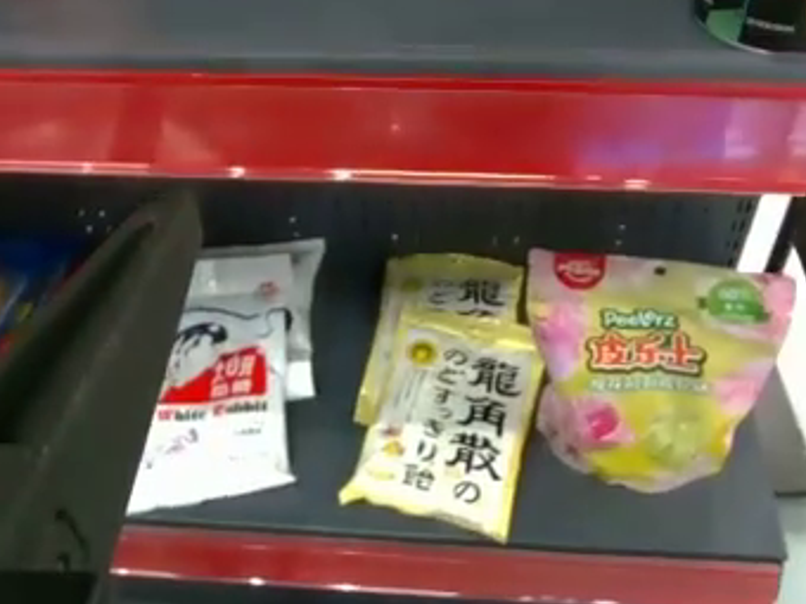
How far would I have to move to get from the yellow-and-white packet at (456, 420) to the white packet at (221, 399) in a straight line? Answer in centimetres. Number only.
19.5
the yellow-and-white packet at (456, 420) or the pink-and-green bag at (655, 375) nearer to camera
pink-and-green bag
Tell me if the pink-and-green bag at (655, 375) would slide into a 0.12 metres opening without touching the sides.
No
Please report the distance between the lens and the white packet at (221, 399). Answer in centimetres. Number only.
64.8
